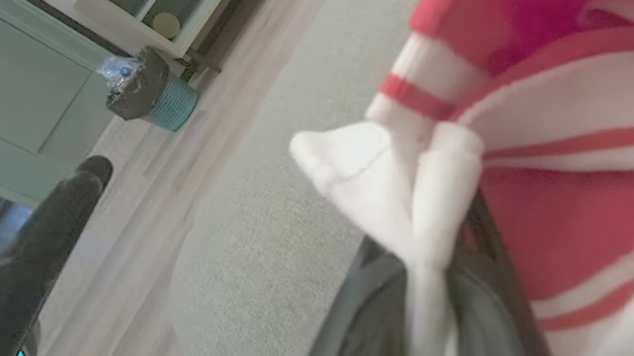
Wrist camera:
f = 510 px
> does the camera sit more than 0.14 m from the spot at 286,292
yes
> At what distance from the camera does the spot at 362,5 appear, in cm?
44.0 cm
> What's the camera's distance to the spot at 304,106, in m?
0.420 m
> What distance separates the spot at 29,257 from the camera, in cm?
15.7 cm
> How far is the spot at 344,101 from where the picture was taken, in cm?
36.4 cm
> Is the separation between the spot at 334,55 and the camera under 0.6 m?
yes
